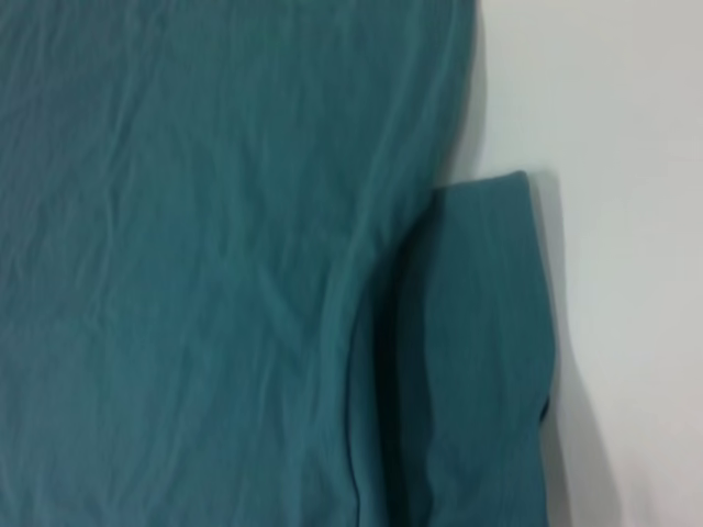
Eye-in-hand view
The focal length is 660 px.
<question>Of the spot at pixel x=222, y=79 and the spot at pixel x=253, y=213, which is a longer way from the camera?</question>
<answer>spot at pixel x=222, y=79</answer>
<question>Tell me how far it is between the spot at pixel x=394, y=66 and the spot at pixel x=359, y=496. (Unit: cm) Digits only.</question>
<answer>20.5</answer>
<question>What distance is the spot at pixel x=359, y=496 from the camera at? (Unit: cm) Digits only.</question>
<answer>26.6</answer>
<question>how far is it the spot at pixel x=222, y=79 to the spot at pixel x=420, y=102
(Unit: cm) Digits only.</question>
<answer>15.3</answer>
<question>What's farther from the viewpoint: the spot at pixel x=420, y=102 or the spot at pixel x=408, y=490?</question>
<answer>spot at pixel x=420, y=102</answer>
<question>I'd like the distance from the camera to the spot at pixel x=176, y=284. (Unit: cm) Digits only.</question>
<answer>36.8</answer>
